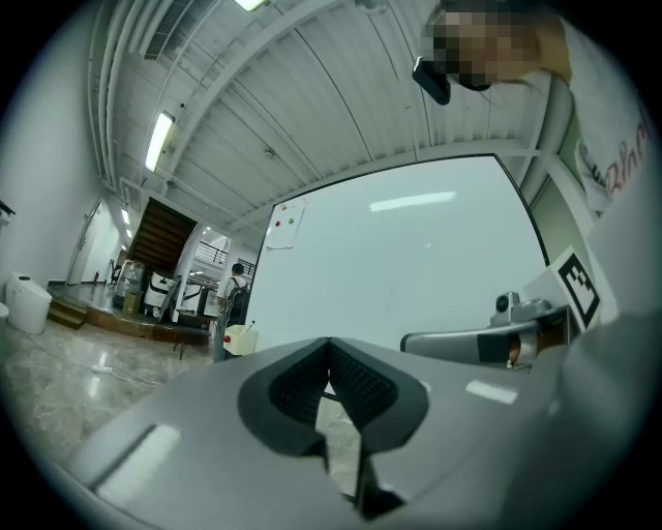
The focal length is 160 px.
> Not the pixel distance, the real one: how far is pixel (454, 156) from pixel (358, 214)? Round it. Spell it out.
Forty-seven centimetres
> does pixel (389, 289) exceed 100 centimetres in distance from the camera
No
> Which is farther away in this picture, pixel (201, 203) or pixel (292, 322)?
Pixel (201, 203)
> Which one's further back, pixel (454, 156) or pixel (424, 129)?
Pixel (424, 129)
